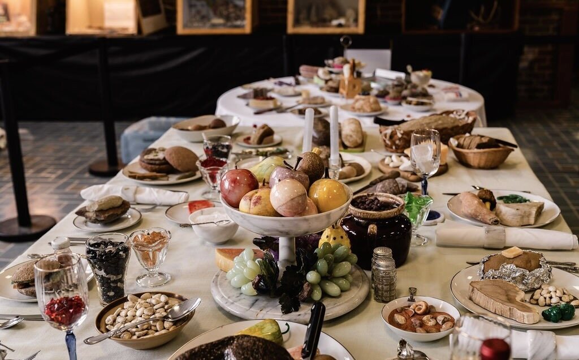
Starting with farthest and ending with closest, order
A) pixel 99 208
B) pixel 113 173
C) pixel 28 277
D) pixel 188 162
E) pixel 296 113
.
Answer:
1. pixel 113 173
2. pixel 296 113
3. pixel 188 162
4. pixel 99 208
5. pixel 28 277

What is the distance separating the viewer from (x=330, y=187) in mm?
1184

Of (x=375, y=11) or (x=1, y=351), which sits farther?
(x=375, y=11)

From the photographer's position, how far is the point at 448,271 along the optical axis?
1.43m

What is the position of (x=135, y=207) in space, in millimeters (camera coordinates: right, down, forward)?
(-468, 83, 1852)

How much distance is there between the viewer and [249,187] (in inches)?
47.9

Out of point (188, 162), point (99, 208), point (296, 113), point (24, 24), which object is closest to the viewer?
point (99, 208)

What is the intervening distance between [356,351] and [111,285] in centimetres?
53

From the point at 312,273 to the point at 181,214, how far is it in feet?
2.16

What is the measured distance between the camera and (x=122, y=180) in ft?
6.88

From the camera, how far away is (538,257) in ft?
4.48

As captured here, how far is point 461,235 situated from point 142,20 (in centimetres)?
506

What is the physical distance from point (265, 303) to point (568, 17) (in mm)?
5985

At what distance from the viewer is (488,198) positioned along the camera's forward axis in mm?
1738

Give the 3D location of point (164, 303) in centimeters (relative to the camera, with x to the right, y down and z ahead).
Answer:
(-25, 25, 122)

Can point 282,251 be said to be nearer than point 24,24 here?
Yes

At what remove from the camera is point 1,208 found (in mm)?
3941

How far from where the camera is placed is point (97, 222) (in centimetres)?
170

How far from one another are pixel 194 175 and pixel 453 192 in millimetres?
872

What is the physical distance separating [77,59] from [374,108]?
411 centimetres

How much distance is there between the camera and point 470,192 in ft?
5.78

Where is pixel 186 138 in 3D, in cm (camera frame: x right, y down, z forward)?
(-43, -17, 255)

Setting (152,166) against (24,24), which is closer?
(152,166)
